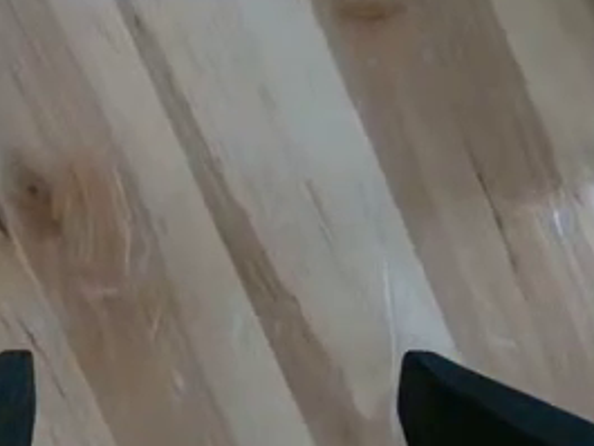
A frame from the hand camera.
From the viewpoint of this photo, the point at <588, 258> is 0.205 metres away.
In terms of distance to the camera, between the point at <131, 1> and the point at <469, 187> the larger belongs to the point at <469, 187>.
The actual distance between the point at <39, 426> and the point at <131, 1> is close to 0.102 metres.
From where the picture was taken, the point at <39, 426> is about 0.160 metres away.
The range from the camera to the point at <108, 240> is 0.165 metres.
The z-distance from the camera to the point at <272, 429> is 0.178 metres.
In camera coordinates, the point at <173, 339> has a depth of 0.170 metres.
